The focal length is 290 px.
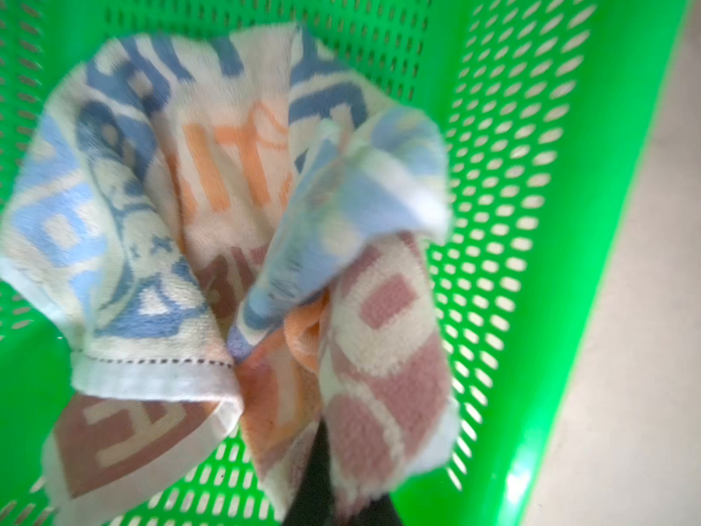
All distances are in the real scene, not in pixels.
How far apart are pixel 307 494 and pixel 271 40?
7.12 inches

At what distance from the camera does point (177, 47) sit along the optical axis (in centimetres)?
14.2

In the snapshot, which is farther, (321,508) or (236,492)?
(236,492)

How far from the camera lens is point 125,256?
131mm

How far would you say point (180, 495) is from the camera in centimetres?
15.5

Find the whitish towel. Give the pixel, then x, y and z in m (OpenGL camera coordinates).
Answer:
(212,205), at (-0.073, 0.028, -0.153)

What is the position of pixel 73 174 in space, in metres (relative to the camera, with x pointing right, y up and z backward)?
(-0.130, 0.039, -0.134)

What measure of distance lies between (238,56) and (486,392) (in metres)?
0.192

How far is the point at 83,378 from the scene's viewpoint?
119mm

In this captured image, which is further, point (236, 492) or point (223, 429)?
point (236, 492)

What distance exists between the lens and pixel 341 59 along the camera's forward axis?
0.167m

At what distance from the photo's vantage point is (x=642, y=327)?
22.3 centimetres

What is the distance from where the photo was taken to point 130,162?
0.464 feet

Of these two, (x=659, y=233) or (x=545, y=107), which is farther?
(x=659, y=233)

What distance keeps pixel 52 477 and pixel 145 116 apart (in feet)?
0.492

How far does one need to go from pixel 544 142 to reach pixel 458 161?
4.7cm

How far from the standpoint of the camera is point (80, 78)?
0.459 ft

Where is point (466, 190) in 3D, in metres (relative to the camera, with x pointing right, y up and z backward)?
(0.058, 0.034, -0.147)
